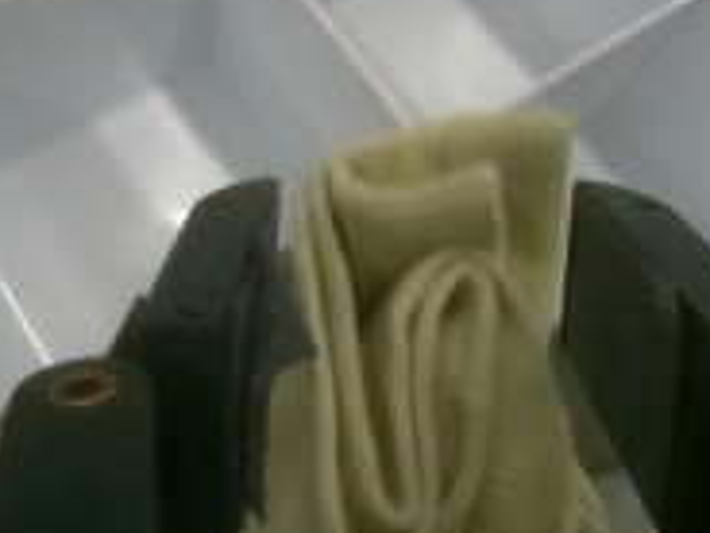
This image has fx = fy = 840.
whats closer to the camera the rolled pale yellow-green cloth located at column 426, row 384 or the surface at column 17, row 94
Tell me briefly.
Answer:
the rolled pale yellow-green cloth located at column 426, row 384
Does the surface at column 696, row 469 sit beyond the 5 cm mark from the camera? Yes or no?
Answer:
yes
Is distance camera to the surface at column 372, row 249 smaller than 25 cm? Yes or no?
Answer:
yes
